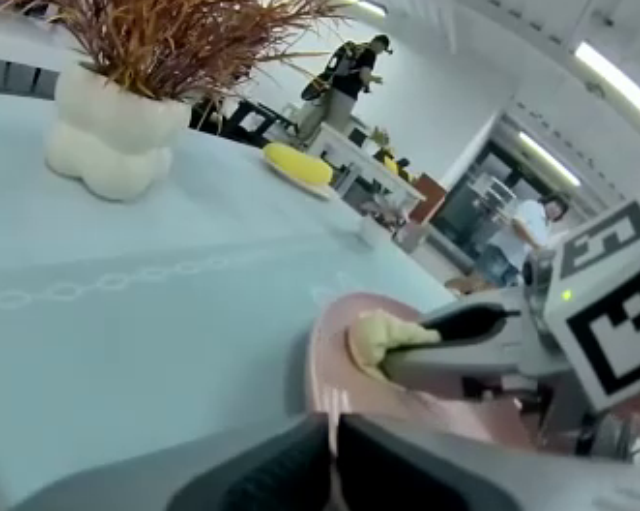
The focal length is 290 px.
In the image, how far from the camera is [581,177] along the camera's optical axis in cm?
353.1

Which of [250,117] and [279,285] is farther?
[250,117]

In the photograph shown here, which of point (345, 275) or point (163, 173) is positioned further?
point (345, 275)

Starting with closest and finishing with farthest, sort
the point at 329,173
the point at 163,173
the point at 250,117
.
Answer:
the point at 163,173, the point at 329,173, the point at 250,117

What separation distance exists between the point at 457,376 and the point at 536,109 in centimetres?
506.1

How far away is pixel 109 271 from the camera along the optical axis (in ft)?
0.49

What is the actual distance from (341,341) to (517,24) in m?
3.82

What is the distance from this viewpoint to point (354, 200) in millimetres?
3766

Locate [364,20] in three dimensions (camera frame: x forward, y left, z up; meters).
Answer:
(3.783, -0.657, 3.625)

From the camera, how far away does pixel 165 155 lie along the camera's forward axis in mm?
234

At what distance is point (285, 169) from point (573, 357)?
508mm

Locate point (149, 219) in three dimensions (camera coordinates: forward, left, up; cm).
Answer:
(21.0, 13.3, 2.9)

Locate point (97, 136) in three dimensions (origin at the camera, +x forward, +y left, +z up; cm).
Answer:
(16.3, 15.0, 8.2)

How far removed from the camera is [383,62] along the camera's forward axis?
150.50 inches

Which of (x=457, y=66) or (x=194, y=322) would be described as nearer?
(x=194, y=322)

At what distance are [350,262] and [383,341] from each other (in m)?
0.20

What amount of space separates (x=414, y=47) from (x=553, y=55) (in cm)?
204.4

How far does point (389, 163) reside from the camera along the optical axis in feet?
5.27

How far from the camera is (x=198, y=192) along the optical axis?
0.29 meters

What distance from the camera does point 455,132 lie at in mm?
3685

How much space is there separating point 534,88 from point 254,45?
4.57 m

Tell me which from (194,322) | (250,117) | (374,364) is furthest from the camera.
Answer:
(250,117)

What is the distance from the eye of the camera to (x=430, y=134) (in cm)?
378.9
